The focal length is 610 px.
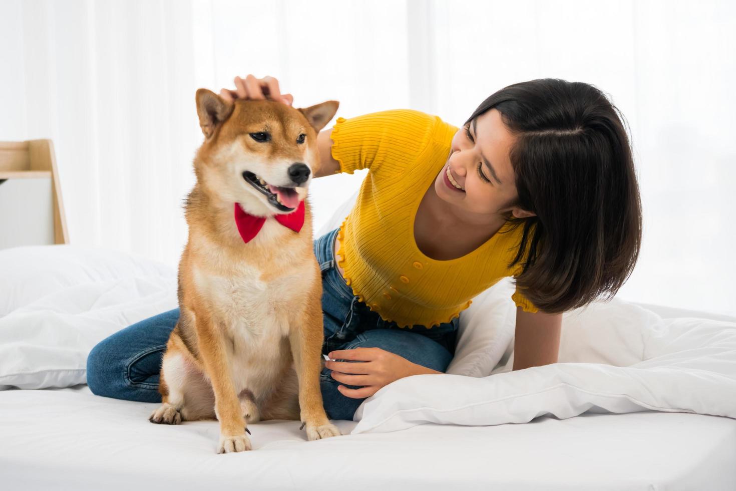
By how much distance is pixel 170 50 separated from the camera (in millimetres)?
4039

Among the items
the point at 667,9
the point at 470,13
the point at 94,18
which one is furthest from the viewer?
the point at 94,18

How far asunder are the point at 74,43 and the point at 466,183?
388 centimetres

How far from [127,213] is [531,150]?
3639 mm

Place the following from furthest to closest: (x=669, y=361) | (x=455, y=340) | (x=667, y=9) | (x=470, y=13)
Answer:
(x=470, y=13)
(x=667, y=9)
(x=455, y=340)
(x=669, y=361)

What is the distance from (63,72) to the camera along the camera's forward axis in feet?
13.8

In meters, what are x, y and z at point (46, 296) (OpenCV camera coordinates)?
(-1.11, 0.18, 2.09)

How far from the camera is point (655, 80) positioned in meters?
2.81

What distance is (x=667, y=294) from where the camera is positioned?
2.89 meters

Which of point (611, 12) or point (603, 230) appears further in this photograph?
point (611, 12)

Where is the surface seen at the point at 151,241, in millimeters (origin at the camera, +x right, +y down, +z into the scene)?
(-1495, -26, 4188)

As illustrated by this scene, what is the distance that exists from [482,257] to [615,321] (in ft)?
1.45

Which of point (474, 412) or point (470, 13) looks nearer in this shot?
point (474, 412)

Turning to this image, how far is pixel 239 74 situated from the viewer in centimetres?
396

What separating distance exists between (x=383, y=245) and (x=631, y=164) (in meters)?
0.58

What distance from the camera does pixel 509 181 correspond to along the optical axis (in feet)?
4.04

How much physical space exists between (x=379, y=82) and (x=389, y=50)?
0.19 metres

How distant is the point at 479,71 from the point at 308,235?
2267 millimetres

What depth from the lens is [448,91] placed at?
3.35m

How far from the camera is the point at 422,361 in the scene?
4.91 feet

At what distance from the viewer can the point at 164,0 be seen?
402 centimetres

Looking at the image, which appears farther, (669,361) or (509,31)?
(509,31)

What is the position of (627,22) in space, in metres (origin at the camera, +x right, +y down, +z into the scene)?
(1.21, -1.04, 2.84)
